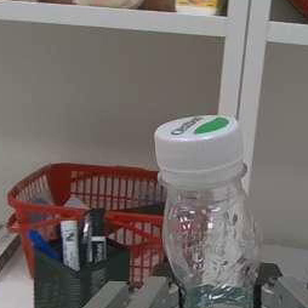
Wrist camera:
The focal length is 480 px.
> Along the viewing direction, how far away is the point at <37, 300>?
approximately 48.4 cm
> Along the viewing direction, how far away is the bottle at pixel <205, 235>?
approximately 16.4 cm
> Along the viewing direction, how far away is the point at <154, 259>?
approximately 55.1 cm
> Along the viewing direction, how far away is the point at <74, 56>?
approximately 68.4 cm
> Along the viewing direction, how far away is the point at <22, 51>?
approximately 69.4 cm
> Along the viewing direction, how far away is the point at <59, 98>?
approximately 70.4 cm
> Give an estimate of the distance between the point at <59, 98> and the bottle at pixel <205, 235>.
approximately 57.2 cm
